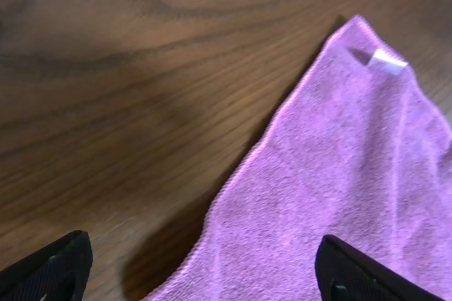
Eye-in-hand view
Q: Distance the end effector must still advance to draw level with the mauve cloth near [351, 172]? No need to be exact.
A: ~9 cm.
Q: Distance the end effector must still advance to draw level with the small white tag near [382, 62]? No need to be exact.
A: ~14 cm.
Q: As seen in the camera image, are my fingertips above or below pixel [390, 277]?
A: Above.
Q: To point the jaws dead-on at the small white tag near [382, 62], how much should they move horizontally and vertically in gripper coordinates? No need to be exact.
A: Right by 14 cm, up by 4 cm.
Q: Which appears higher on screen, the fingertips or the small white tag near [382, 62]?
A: The small white tag near [382, 62].
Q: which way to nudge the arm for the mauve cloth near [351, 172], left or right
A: Right.
